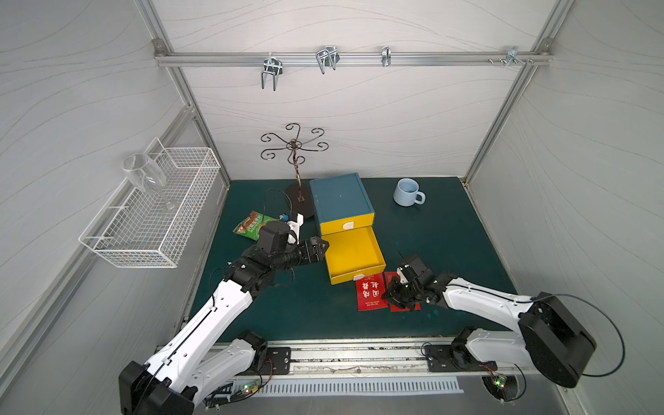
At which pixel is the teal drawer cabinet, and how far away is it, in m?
(343, 197), 0.879 m
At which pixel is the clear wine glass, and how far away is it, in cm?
(150, 178), 63.1 cm
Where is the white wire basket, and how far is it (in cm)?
(139, 228), 67.2 cm
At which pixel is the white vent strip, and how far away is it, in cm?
(260, 386), 68.8 cm
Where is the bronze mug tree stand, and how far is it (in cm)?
(295, 194), 108.1 cm
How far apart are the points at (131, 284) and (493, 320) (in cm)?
89.6
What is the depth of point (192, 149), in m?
0.772
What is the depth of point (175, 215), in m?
0.602
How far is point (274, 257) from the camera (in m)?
0.561
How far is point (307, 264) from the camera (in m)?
0.654
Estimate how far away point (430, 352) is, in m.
0.763
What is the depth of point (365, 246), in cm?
91.7
